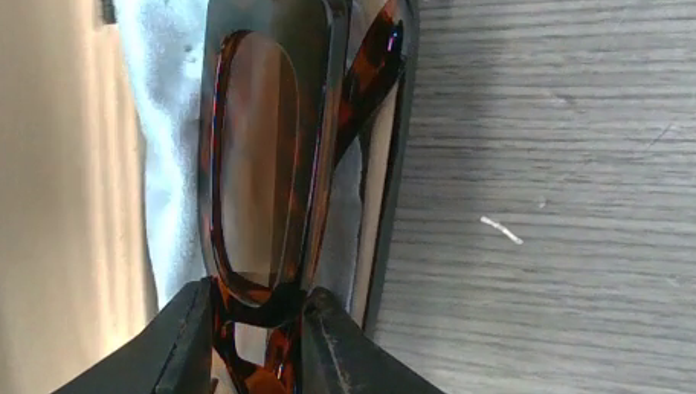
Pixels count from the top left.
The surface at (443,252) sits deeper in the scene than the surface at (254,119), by three centimetres.
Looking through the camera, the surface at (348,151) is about thirteen centimetres away.
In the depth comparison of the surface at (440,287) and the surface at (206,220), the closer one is the surface at (206,220).
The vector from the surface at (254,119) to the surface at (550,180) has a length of six centimetres.
